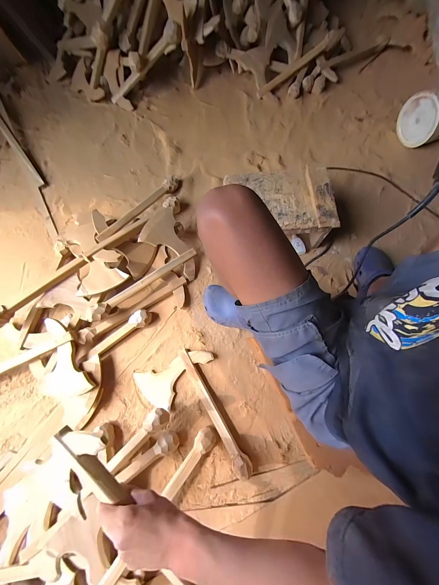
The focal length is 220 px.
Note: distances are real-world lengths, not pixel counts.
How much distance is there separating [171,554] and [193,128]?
1.29 meters

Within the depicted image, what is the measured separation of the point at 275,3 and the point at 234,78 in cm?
26.3

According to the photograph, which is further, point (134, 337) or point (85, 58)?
point (85, 58)

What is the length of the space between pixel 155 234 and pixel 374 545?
746 mm

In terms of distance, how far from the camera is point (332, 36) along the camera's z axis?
0.95 meters

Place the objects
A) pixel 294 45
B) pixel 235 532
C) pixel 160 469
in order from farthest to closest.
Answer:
pixel 294 45 > pixel 160 469 > pixel 235 532

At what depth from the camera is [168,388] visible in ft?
2.23

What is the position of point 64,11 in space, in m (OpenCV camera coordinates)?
(-0.601, -1.091, 0.862)

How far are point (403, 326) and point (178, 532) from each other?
42.5 centimetres

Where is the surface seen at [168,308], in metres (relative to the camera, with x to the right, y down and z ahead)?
(-0.171, 0.053, 0.749)

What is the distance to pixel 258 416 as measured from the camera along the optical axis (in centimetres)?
67.0

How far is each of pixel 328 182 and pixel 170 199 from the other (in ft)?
1.73

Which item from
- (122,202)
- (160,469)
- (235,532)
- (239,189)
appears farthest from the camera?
(122,202)

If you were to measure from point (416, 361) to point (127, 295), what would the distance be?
26.32 inches

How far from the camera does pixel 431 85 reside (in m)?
0.97

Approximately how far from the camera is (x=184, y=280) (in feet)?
2.47

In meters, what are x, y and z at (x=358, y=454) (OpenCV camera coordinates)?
(0.199, 0.231, 0.318)

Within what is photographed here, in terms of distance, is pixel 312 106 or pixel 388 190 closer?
pixel 388 190

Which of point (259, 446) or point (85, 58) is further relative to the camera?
point (85, 58)

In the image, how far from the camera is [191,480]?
0.62 meters

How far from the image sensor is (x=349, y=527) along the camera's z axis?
21.1cm

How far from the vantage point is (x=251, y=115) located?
987 millimetres

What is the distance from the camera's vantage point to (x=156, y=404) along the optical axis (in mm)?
669
